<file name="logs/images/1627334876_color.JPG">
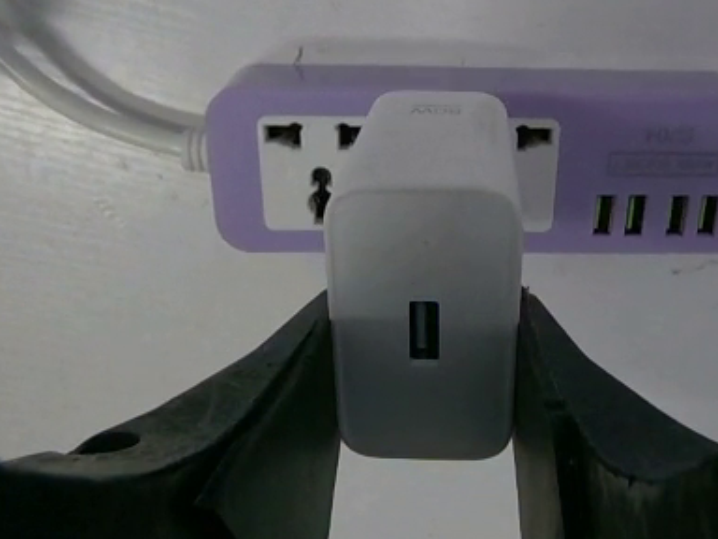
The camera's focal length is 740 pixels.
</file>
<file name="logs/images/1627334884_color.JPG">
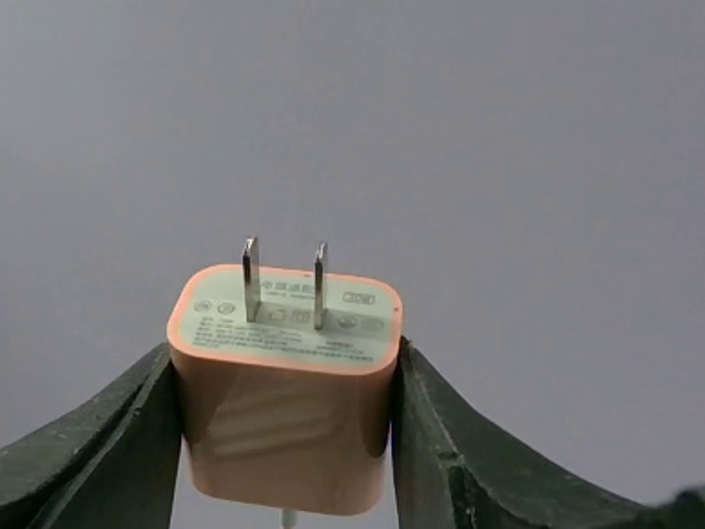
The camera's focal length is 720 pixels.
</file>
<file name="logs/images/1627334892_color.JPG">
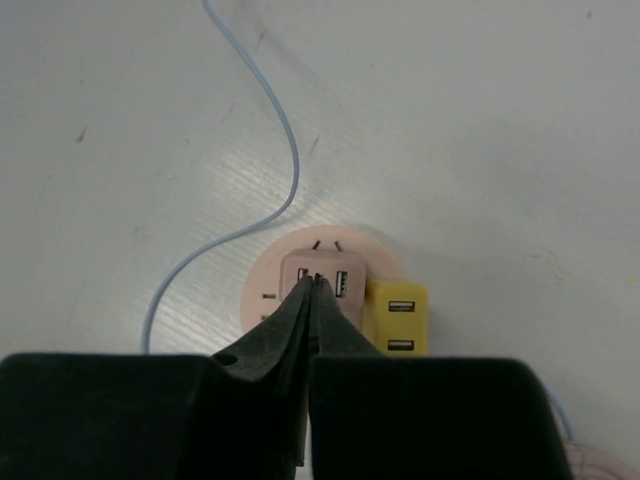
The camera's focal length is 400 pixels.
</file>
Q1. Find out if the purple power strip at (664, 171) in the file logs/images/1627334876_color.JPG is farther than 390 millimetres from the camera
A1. No.

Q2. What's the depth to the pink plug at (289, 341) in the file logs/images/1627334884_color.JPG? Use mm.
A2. 124

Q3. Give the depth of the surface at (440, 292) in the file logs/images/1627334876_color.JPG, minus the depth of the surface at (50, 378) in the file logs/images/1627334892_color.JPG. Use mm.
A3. 84

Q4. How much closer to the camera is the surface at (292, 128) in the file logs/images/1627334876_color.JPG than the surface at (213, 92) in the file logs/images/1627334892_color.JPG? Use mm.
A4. 76

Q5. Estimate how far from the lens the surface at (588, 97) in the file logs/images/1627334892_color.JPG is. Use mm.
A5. 262

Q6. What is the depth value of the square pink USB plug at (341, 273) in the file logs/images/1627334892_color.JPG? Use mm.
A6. 185

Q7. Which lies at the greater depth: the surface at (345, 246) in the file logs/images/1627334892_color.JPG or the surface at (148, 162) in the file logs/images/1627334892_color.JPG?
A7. surface at (148, 162) in the file logs/images/1627334892_color.JPG

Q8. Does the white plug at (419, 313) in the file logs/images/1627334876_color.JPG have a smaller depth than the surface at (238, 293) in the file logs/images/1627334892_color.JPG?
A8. Yes.

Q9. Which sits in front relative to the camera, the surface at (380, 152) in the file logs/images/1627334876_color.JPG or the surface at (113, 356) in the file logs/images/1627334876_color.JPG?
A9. surface at (380, 152) in the file logs/images/1627334876_color.JPG

